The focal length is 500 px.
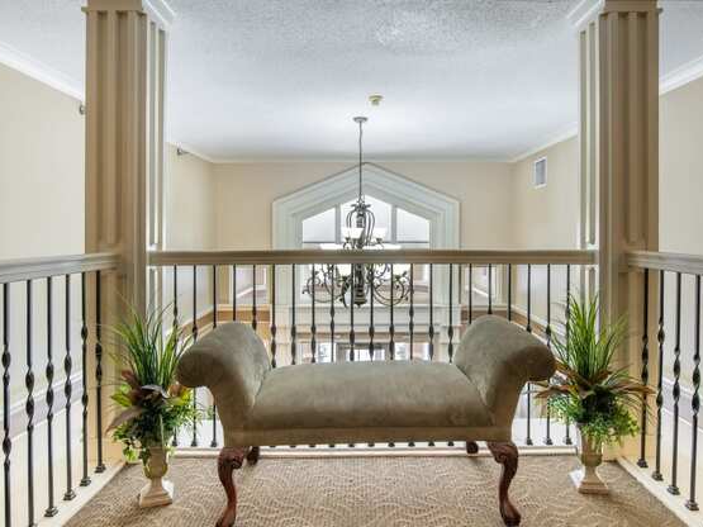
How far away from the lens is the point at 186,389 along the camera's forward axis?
78.7 inches

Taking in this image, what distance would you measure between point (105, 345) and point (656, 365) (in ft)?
8.70

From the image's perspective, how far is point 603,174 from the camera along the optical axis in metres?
2.29

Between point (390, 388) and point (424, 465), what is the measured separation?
2.02 ft

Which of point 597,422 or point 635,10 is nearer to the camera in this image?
point 597,422

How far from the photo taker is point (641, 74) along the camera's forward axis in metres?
2.28

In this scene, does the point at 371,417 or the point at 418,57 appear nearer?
the point at 371,417

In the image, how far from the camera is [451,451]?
2.32 meters

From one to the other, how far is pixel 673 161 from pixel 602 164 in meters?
1.89

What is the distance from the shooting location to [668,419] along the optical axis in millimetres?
2881

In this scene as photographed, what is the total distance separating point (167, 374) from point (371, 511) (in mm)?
955

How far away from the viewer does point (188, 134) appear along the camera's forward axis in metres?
5.71

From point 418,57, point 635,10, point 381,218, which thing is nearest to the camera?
point 635,10

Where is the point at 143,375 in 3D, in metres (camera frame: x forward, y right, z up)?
(1.97, -0.81, -0.44)

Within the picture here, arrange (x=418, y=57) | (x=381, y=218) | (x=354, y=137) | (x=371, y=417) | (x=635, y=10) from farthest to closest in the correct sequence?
(x=381, y=218) > (x=354, y=137) > (x=418, y=57) > (x=635, y=10) > (x=371, y=417)

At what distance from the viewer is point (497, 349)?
1.80 metres

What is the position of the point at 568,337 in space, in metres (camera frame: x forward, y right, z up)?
(2.10, 0.93, -0.32)

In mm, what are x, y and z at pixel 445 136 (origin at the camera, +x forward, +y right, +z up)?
(5654, 1078, 1458)

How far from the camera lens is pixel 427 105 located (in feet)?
14.5

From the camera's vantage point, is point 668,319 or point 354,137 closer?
point 668,319

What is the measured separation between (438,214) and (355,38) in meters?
4.59

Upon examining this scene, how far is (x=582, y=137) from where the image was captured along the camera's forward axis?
2514 millimetres

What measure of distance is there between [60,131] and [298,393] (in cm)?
333
